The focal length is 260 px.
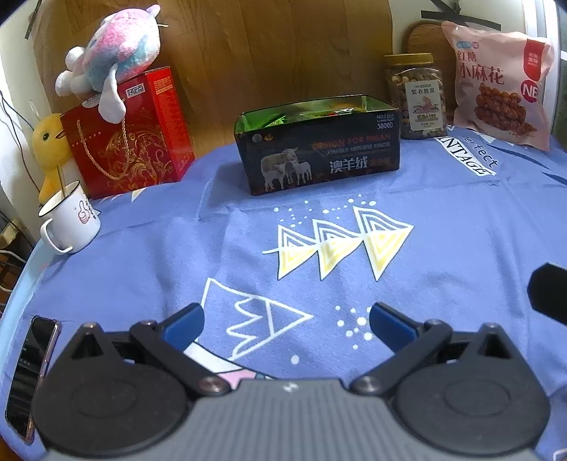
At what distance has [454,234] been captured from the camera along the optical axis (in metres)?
0.22

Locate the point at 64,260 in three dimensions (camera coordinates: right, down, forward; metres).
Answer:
(-0.352, 0.027, 0.298)

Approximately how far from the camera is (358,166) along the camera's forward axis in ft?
1.04

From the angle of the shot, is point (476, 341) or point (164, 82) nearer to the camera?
point (476, 341)

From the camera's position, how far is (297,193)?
1.035ft

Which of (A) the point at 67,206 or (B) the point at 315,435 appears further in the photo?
(A) the point at 67,206

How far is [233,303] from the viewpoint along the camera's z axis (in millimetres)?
211

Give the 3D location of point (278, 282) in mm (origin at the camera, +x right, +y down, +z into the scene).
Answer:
(-10, 32, 220)

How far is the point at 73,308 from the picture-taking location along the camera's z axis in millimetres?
229

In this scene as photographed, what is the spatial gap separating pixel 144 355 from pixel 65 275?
342mm

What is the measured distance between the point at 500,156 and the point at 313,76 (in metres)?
0.35

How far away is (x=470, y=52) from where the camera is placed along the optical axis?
30.1 cm

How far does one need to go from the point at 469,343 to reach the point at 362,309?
11.8cm

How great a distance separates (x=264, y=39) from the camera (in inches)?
14.11

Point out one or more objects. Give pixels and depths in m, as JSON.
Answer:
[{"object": "worktop", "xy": [460, 220], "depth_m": 0.232}]

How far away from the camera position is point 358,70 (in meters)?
0.41

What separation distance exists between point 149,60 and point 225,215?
0.992 feet

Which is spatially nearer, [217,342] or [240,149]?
[217,342]
